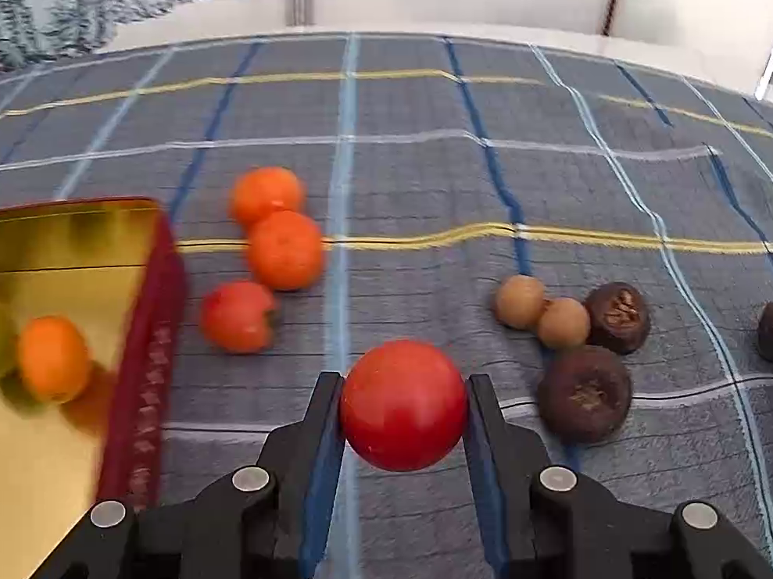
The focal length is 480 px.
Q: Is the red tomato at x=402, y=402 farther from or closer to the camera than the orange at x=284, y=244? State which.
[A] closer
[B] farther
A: [A] closer
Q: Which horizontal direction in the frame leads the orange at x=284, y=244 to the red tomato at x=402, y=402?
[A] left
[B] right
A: [B] right
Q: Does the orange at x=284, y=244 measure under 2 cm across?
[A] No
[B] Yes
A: [A] No
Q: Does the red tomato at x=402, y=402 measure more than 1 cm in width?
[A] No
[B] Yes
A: [B] Yes
